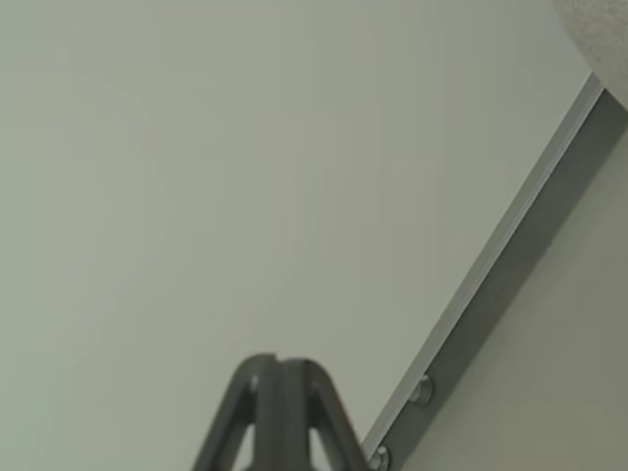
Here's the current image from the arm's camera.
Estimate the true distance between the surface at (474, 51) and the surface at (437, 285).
around 8.6 inches

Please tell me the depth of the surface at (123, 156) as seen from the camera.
around 24.3 inches

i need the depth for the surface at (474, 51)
around 25.5 inches

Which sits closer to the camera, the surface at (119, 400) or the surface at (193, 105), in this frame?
the surface at (193, 105)

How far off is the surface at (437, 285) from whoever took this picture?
around 29.2 inches

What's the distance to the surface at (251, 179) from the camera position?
around 25.6 inches

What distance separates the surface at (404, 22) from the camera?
around 24.6 inches

